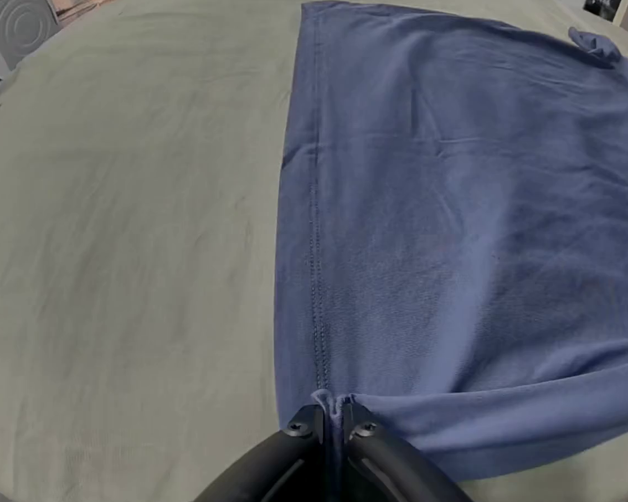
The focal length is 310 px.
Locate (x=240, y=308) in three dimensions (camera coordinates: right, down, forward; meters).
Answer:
(-0.034, 0.026, 0.141)

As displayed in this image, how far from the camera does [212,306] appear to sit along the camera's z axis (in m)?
0.14

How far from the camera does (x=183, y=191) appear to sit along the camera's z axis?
0.567 feet

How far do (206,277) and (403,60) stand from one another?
243 mm

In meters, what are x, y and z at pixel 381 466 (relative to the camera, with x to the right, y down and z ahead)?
(0.017, 0.054, 0.066)

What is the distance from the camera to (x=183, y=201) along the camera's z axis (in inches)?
6.66

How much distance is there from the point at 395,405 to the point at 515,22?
0.58 metres

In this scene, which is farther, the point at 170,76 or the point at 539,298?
the point at 170,76

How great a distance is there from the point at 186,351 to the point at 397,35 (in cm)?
33.8

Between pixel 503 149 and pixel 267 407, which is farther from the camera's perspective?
pixel 503 149

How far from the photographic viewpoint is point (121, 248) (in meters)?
0.16

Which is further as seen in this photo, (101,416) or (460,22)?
(460,22)

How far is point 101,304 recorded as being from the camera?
141 millimetres

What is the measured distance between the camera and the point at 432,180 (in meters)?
0.17

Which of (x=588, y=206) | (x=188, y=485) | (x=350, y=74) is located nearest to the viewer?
(x=188, y=485)

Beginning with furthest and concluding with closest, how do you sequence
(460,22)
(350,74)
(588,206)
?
(460,22)
(350,74)
(588,206)

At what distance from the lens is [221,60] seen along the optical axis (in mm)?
256

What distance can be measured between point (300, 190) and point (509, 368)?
5.51 inches

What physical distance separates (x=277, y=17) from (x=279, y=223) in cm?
30.9

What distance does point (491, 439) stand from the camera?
10.4cm

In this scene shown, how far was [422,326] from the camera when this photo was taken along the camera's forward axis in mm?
135

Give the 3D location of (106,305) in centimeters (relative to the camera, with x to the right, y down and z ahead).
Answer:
(-10.9, 2.7, 14.1)

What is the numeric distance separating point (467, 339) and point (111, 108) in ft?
1.06
